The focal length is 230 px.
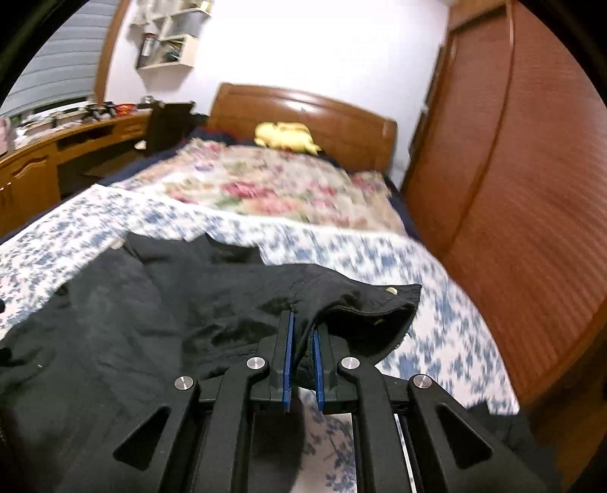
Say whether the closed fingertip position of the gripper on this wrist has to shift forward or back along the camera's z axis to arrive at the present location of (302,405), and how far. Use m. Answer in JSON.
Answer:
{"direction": "forward", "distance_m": 0.165}

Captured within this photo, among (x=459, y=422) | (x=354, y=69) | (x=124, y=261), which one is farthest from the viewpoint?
(x=354, y=69)

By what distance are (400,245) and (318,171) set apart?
85.6cm

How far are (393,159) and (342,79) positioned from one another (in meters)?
0.77

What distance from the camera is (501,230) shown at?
490 millimetres

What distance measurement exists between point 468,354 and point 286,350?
1.694 feet

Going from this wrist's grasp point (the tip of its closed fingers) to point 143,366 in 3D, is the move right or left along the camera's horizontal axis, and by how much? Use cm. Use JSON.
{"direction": "left", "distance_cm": 22.9}

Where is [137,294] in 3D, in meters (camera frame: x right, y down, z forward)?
(-0.296, 0.062, 0.338)

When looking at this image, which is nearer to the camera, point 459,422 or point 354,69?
point 459,422

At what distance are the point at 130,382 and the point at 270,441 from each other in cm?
20.3

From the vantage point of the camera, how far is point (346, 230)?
2.525 ft

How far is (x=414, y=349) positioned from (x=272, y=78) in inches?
74.01

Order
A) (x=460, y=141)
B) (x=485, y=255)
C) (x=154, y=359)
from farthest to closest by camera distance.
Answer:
(x=460, y=141), (x=485, y=255), (x=154, y=359)

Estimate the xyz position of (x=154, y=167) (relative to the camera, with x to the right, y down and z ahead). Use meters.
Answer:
(-0.732, -0.453, 0.912)

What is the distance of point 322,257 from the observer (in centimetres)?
62.1

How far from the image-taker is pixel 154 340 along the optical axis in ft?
0.97

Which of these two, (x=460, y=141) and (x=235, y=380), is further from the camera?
(x=460, y=141)

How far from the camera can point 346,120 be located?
148.3cm

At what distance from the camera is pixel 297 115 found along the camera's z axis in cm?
146.2

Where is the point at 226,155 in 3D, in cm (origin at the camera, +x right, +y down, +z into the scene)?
(-46.6, -62.8, 126.0)

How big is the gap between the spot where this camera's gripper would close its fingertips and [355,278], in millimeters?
446

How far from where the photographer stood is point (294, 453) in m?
0.23

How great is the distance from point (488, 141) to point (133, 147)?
2.09 metres

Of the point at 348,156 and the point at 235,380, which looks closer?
the point at 235,380

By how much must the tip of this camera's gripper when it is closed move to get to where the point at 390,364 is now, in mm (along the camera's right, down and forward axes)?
(157, 154, 244)

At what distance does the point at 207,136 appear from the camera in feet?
4.46

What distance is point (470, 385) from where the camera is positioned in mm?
332
